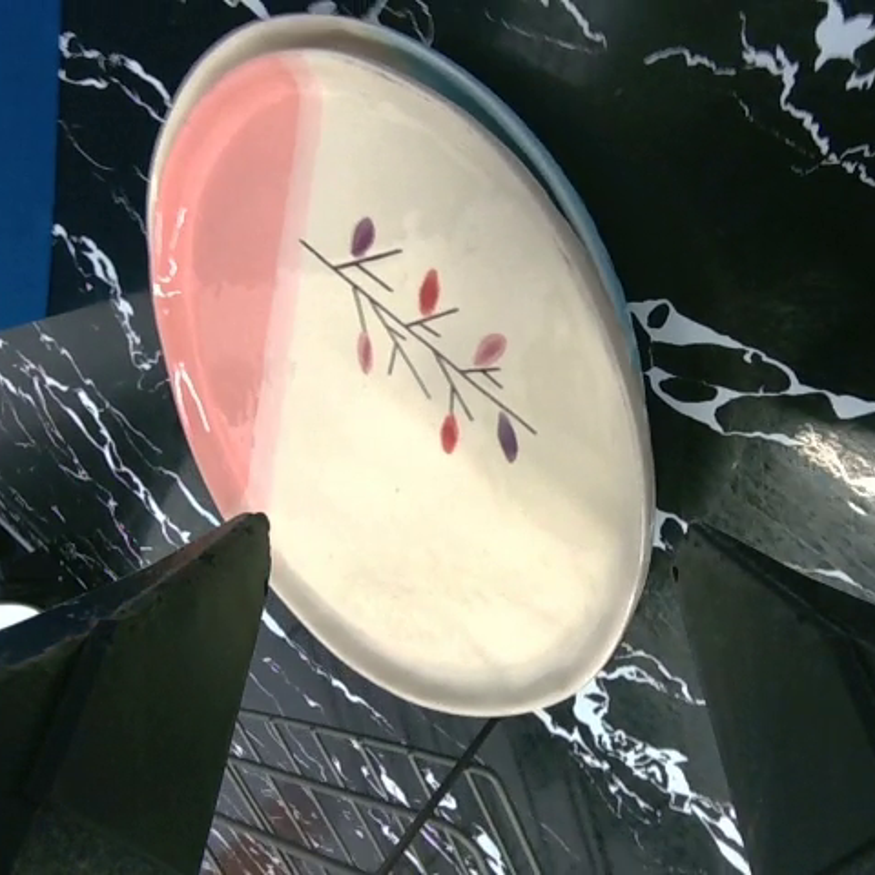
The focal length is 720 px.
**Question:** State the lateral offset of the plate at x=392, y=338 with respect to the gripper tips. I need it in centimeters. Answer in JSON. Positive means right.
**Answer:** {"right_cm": -2.1}

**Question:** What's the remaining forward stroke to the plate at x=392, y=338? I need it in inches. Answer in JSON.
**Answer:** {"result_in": 2.8}

